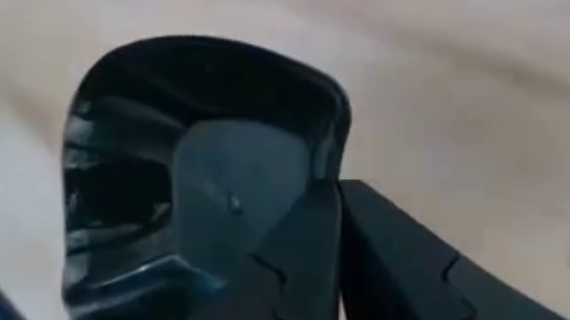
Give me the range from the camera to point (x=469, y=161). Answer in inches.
approx. 6.8 inches
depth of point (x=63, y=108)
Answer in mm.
approx. 300 millimetres
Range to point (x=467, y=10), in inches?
approx. 6.5 inches
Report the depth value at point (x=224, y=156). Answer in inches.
approx. 5.0 inches
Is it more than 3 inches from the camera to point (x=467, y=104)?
yes
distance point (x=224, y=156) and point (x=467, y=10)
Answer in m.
approx. 0.085 metres
